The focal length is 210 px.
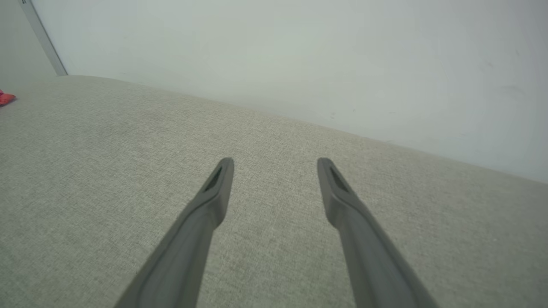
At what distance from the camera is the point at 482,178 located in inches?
9.42

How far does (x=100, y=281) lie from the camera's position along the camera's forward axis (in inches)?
5.10

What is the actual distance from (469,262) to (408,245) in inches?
1.81

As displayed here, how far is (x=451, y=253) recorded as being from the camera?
15.6 cm

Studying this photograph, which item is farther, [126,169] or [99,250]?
[126,169]

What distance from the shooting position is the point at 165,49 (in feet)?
1.717

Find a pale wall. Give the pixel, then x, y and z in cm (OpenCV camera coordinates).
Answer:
[278,56], at (1.1, -19.6, 42.7)

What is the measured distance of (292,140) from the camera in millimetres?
268

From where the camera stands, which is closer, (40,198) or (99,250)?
(99,250)

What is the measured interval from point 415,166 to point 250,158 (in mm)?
195

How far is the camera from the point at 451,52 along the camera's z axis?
32.2 cm

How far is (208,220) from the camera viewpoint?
0.076 m

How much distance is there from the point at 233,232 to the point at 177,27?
1.668 ft

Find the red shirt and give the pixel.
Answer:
(6, 98)

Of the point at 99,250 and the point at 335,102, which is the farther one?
the point at 335,102

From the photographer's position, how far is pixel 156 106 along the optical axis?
32.6 centimetres

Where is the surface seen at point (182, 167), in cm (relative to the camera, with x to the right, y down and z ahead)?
(-9.3, 1.6, 21.3)

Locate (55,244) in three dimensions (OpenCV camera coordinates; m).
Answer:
(-0.161, 0.069, 0.145)
